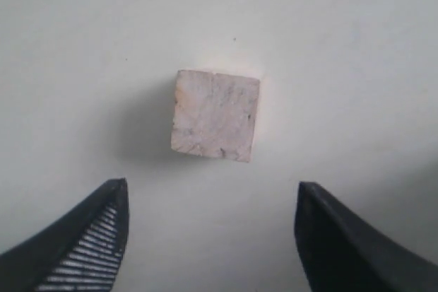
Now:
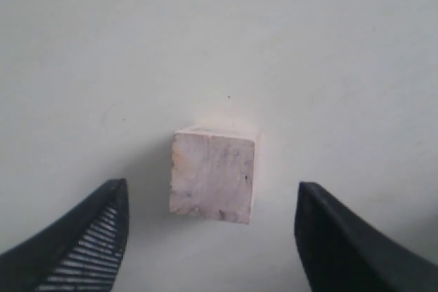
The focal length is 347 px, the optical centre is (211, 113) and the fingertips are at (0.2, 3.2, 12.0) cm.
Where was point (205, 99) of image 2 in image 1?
[209, 41]
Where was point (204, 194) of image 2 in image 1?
[206, 132]
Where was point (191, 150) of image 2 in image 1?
[195, 87]
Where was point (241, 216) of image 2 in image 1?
[242, 155]
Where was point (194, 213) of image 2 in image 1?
[195, 151]
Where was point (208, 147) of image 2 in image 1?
[212, 85]
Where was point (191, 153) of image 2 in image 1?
[195, 91]
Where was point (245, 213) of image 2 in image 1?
[246, 152]
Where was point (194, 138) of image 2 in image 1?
[199, 76]
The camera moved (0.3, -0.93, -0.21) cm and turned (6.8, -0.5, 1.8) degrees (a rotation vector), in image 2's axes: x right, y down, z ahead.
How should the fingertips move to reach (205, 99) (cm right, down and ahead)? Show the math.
Match in image 1: (209, 41)
Lens distortion: small
Corrected for the turn = (209, 41) rotated by (-6.8, 0.5, -1.8) degrees = (210, 83)
Parallax in y = 83 − 99 = -16 px
Pixels from centre = 83 − 113 = -30 px
Depth = (focal length × move down − pixels from centre × move ahead) / parallax = (347 × (-0.93) − (-30) × (-0.21)) / (-16) = (-322.71 − 6.3) / (-16) = -329.01 / (-16) = 20.6 cm
Right of the camera = (x − centre x) × depth / focal length = (205 − 211) × 20.6 / 347 = -0.4 cm
Down from the camera = (y − centre y) × depth / focal length = (99 − 113) × 20.6 / 347 = -0.8 cm
From the fingertips = (right, down, depth) − fingertips = (-0.4, -0.8, 20.6) − (0.2, 3.2, 12.0) = (-0.6, -4.0, 8.6) cm
Between the fingers? no
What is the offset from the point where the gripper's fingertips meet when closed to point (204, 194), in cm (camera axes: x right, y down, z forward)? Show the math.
Match in image 1: (206, 132)
Lens distortion: small
Corrected for the turn = (206, 132) rotated by (-6.8, 0.5, -1.8) degrees = (210, 174)
Parallax in y = 174 − 194 = -20 px
Pixels from centre = 174 − 113 = 61 px
Depth = (focal length × move down − pixels from centre × move ahead) / parallax = (347 × (-0.93) − 61 × (-0.21)) / (-20) = (-322.71 − (-12.81)) / (-20) = -309.9 / (-20) = 15.5 cm
Right of the camera = (x − centre x) × depth / focal length = (204 − 211) × 15.5 / 347 = -0.3 cm
Down from the camera = (y − centre y) × depth / focal length = (194 − 113) × 15.5 / 347 = 3.6 cm
From the fingertips = (right, down, depth) − fingertips = (-0.3, 3.6, 15.5) − (0.2, 3.2, 12.0) = (-0.5, 0.4, 3.5) cm
Between the fingers? no
